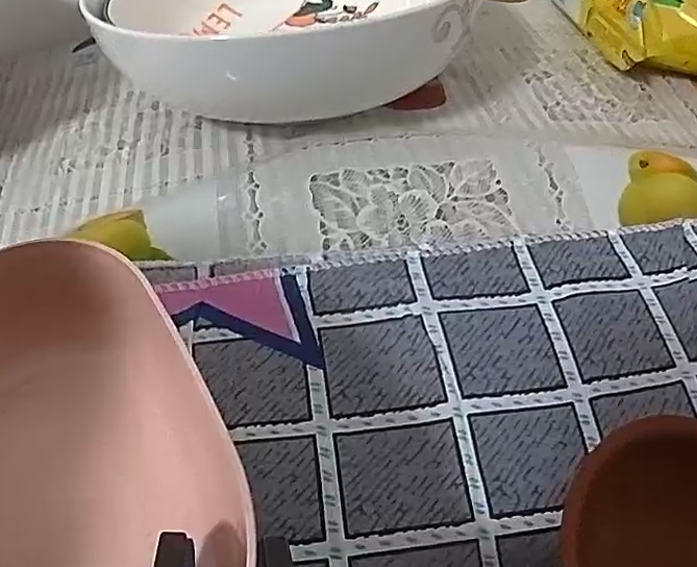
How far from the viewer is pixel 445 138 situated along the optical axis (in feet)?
0.908

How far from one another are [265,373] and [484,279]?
86 millimetres

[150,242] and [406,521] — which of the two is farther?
[150,242]

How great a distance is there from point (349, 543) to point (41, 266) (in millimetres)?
113

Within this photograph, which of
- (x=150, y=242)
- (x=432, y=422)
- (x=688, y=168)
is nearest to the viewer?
(x=432, y=422)

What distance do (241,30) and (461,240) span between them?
0.193 meters

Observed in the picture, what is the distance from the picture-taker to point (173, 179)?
27.5 cm

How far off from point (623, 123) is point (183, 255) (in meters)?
0.228

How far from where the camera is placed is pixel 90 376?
15.3 centimetres

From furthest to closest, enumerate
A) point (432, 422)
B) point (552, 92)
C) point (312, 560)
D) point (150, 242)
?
point (552, 92), point (150, 242), point (432, 422), point (312, 560)

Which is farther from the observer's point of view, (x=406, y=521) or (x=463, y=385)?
(x=463, y=385)

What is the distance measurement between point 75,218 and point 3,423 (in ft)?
0.437

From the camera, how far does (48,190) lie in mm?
277

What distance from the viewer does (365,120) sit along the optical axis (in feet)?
0.981

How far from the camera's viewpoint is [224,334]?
21.4 centimetres

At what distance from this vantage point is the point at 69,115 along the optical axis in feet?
1.064

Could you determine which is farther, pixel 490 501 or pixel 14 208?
pixel 14 208

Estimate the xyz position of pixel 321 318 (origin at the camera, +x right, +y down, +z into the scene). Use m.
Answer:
(-0.009, 0.012, 0.218)

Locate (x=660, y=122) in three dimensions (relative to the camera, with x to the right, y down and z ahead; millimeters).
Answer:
(168, -90, 308)

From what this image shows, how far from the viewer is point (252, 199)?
25.0 cm

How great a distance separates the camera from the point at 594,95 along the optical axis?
0.320 metres

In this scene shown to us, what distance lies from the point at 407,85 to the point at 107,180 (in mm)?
141

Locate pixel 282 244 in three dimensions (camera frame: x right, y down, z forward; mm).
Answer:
(-24, -15, 240)
